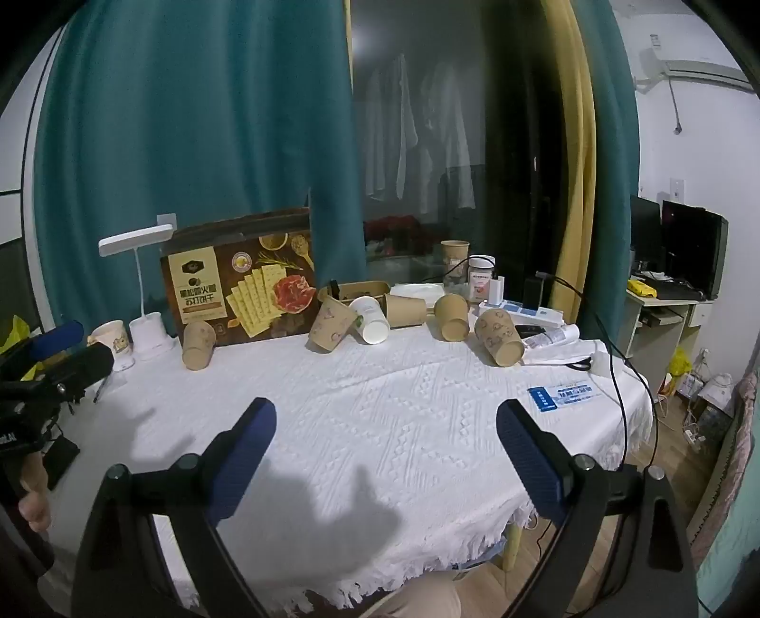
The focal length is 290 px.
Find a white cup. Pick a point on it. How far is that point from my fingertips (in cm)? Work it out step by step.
Where the fingertips would meet: at (386, 399), depth: about 12.9 cm
White cup: at (371, 320), depth: about 54.0 cm
Forward = object depth - fingertip depth = 54.0 - 12.9 = 41.1 cm
Right of the fingertips: about -2.5 cm
Down from the fingertips: about -3.4 cm
Total distance = sqrt(forward^2 + right^2 + down^2) = sqrt(41.1^2 + (-2.5)^2 + (-3.4)^2) = 41.3 cm
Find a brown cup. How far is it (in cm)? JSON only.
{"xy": [404, 310], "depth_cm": 58.6}
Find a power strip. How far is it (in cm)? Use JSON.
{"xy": [527, 312], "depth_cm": 58.1}
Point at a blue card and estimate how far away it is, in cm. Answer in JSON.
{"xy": [561, 397], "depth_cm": 36.4}
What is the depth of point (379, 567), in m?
0.20
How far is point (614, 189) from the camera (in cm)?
68.3
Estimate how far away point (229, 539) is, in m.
0.19
